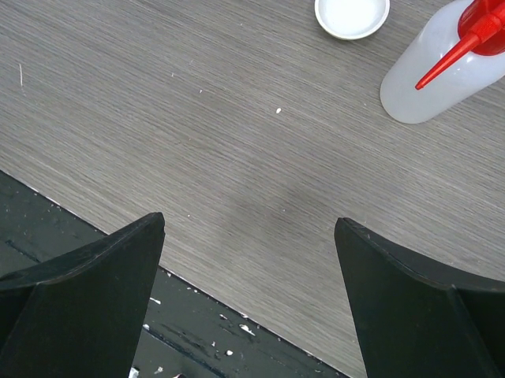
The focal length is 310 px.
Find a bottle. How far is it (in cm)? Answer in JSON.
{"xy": [456, 27], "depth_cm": 17.9}
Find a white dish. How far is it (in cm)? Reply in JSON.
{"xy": [346, 19], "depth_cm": 28.7}
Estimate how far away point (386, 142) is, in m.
0.289
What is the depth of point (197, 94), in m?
0.309
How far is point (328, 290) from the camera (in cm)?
28.8
